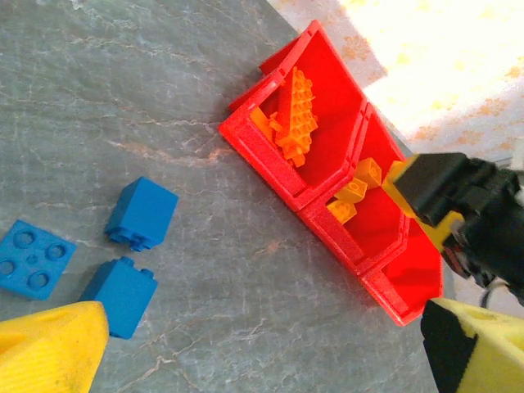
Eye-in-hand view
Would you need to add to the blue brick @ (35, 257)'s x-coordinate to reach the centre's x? yes
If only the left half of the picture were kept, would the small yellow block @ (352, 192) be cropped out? yes
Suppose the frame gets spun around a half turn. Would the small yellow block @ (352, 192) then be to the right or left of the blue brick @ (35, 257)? left
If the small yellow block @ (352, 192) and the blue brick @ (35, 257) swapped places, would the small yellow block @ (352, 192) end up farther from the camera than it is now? no
